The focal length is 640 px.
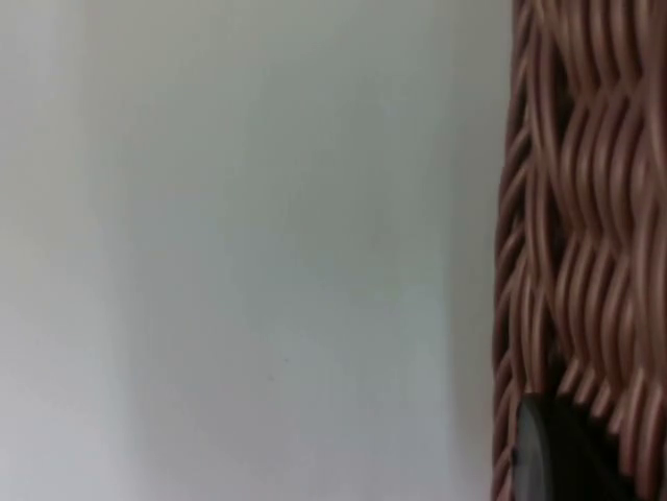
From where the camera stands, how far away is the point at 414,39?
0.806 ft

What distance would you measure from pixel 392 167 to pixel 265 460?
12.0 cm

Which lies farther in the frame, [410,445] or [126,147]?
[410,445]

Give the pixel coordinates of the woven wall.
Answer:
[584, 209]

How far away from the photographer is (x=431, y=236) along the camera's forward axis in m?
0.254

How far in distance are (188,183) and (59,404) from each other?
8.4 centimetres

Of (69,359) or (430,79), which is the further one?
(430,79)

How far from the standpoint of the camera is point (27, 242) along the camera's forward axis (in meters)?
0.204

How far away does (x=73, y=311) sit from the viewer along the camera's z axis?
21.0cm

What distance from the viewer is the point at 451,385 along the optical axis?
0.261m

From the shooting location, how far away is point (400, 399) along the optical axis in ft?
0.831

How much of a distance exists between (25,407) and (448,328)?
0.510 ft

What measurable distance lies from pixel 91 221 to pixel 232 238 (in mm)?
47

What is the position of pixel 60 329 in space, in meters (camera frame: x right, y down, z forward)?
(-0.090, 0.022, 0.209)

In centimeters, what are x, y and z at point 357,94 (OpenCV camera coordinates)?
(0.8, -6.3, 23.9)

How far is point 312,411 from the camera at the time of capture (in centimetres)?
24.1

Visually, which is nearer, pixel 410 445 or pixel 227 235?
pixel 227 235

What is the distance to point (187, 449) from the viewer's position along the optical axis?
0.225 meters
